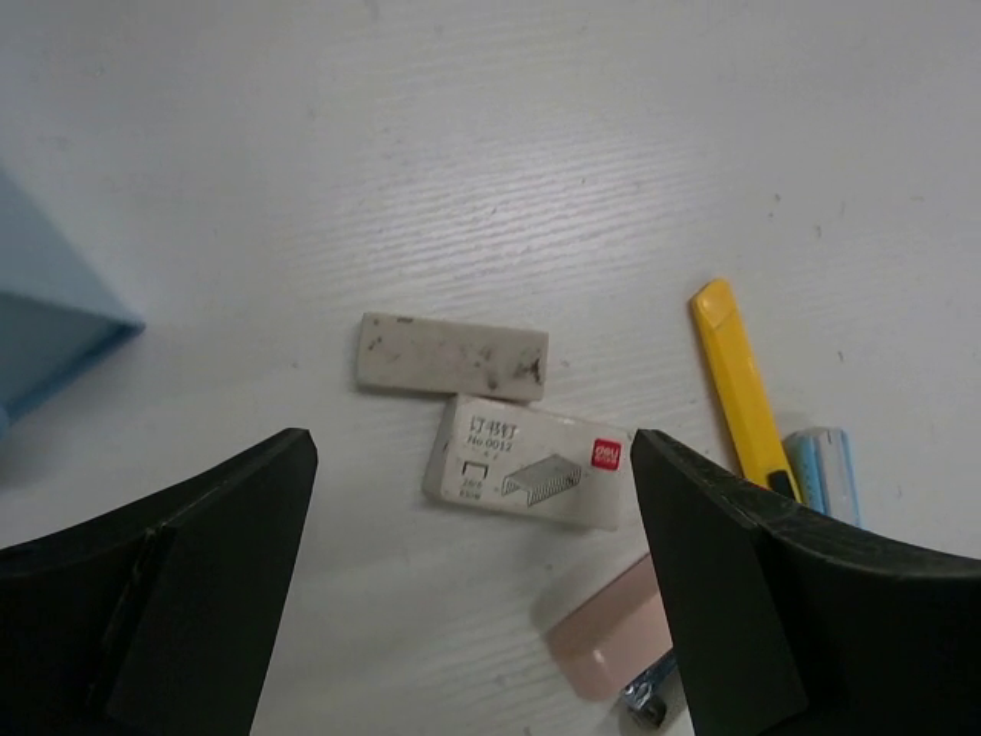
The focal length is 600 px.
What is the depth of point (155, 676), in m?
0.081
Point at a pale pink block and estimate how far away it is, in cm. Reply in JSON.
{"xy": [613, 630], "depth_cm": 16.8}
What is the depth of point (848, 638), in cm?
6.1
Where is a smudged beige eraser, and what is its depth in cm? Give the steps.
Pixel: (451, 356)
Opposite edges: (356, 349), (546, 368)
Size in pixels = sqrt((546 - 356)^2 + (368 - 349)^2) = 191 px
Physical size ≈ 5.5 cm
Depth = focal length * physical size / size in pixels = 600 * 5.5 / 191 = 17.3 cm
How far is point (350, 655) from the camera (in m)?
0.174
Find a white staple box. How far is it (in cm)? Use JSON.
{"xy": [529, 466], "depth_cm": 17.0}
